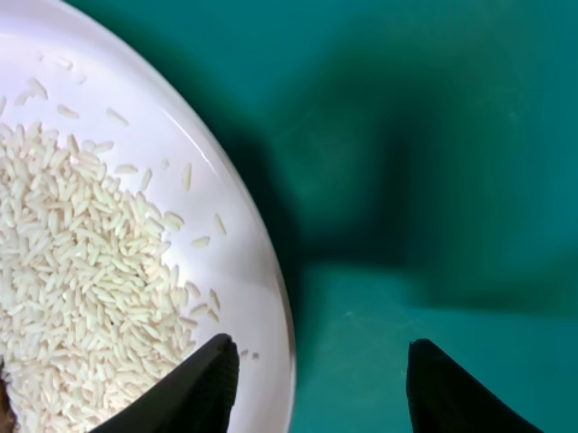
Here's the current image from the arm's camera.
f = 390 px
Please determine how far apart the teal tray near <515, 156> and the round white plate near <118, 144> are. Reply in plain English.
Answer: Around 10.8cm.
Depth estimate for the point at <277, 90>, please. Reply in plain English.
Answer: About 10.3cm from the camera.
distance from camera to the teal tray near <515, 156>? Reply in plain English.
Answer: It's roughly 9.2cm from the lens.
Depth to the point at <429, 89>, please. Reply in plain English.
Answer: The depth is 9.4cm.
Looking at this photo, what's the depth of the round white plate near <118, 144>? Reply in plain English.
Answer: 11.6cm or so.
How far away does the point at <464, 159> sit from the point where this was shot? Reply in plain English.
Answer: Its depth is about 9.6cm.
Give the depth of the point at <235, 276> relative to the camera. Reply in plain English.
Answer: The point at <235, 276> sits about 11.5cm away.
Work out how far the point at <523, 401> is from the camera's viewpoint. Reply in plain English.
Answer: It's about 10.7cm away.
